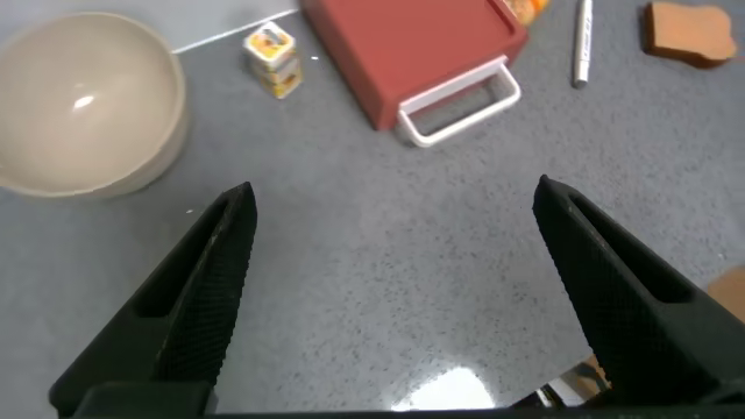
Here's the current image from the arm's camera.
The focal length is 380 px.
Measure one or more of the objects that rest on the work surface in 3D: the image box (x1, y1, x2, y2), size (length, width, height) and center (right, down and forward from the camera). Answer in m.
small yellow white box: [243, 22, 303, 99]; [0.049, 0.049, 0.079]; [-0.115, -0.165, 0.439] m

